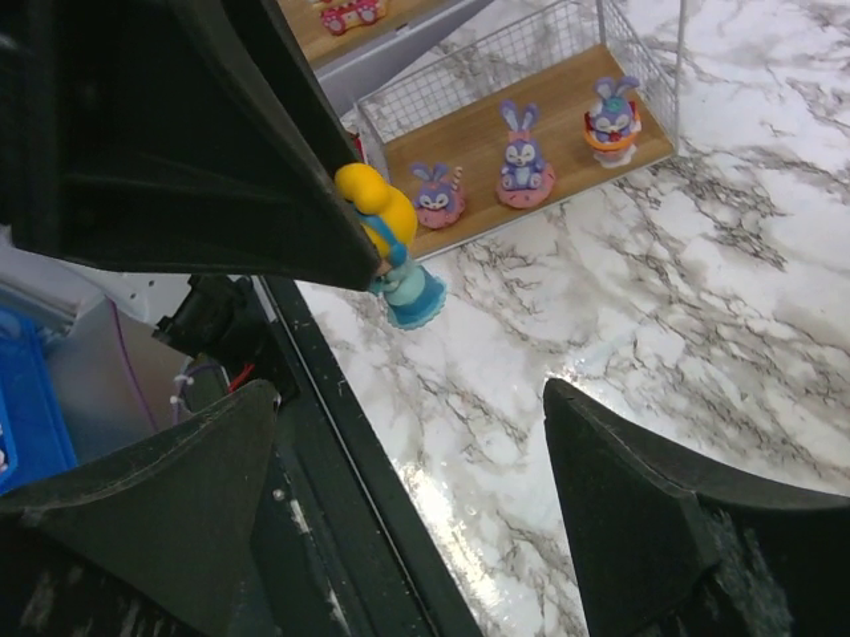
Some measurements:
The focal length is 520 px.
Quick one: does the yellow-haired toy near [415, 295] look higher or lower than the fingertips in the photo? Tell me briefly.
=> The yellow-haired toy near [415, 295] is higher in the photo.
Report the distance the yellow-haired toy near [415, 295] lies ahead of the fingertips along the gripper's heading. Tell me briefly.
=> That'd be 4cm.
